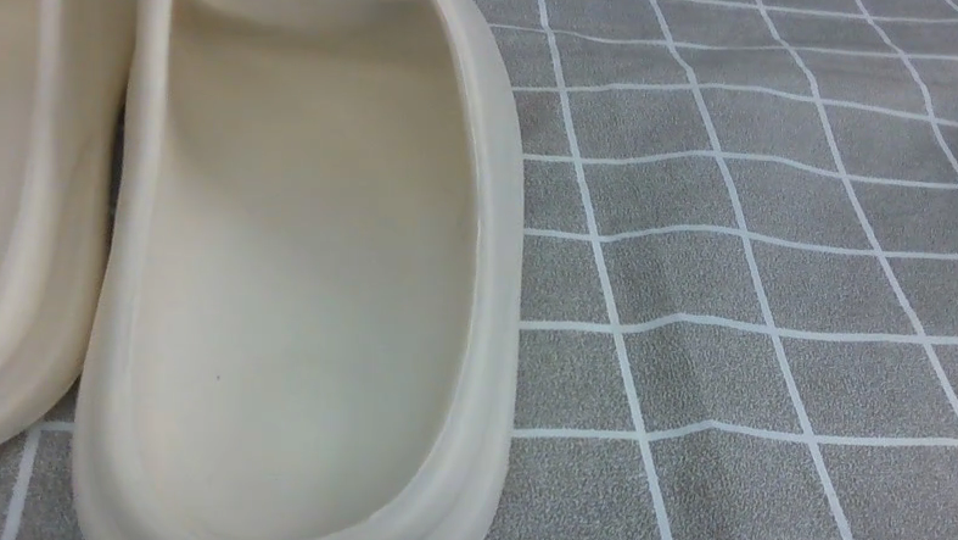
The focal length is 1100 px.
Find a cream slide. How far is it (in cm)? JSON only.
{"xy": [309, 289], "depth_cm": 26.9}
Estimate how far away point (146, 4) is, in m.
0.26
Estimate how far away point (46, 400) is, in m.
0.25
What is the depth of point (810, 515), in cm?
26.8
